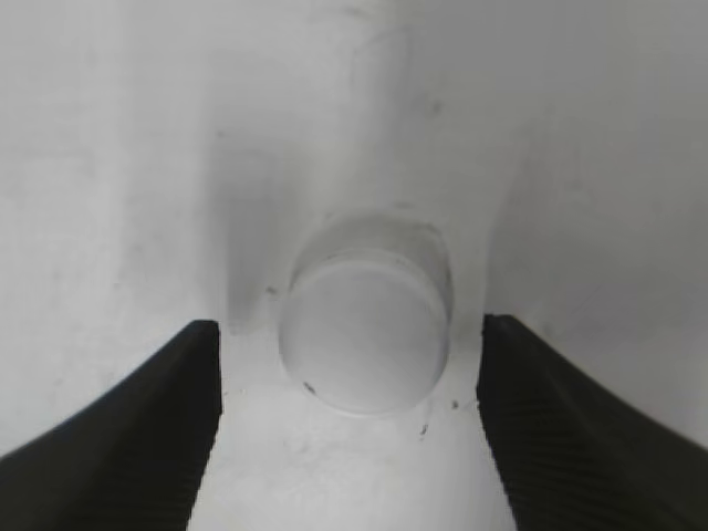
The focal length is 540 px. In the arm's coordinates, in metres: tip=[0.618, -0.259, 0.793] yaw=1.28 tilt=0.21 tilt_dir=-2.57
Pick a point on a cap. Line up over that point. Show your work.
Cap: pixel (365, 333)
Going straight down, the gripper lands at: (352, 354)
Gap right in the image: about 0.003 m
Gap up in the image: about 0.005 m
Image right, in the arm's axes = (cos(yaw), sin(yaw)) = (cos(1.28), sin(1.28)) = (0.287, 0.958)
Image up, in the arm's axes = (-sin(yaw), cos(yaw)) = (-0.958, 0.287)
Move = gap right * image right + gap up * image up = 0.003 * (0.287, 0.958) + 0.005 * (-0.958, 0.287) = (-0.004, 0.004) m
New position = tip + move = (0.618, -0.259) + (-0.004, 0.004) = (0.614, -0.255) m
Length of the move = sqrt((-0.004)^2 + 0.004^2) = 0.006 m
Lined up to begin with (within 0.02 m)? 0.006 < 0.02, so yes
